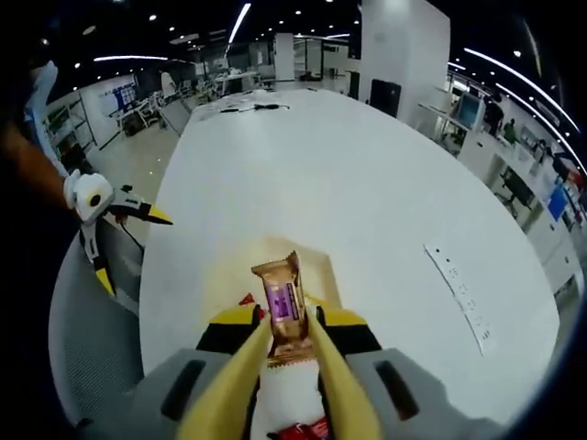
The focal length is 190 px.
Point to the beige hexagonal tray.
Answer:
[323, 284]

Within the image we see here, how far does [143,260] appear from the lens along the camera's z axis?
32.8cm

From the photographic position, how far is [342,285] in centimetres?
29.6

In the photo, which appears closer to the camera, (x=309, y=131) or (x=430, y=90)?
(x=309, y=131)

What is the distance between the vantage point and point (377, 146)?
62.9 cm

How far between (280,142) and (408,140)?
22.68 inches

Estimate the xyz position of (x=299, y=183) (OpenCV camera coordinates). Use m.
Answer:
(0.022, -0.095, 0.474)

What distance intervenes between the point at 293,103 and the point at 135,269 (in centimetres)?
119.2

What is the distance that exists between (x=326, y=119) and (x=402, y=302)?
834mm

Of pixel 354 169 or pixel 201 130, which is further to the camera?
pixel 201 130

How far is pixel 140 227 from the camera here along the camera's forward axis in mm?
1492

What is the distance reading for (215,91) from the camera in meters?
4.335

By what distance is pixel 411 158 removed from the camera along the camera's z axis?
58.2 cm

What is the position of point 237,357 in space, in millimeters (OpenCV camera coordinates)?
(-20, 50, 57)

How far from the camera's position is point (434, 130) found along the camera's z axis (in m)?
2.088

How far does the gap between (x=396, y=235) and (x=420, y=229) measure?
0.073 meters

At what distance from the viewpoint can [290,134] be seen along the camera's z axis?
686 mm

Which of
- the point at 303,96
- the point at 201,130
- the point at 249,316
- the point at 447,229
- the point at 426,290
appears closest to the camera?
the point at 249,316
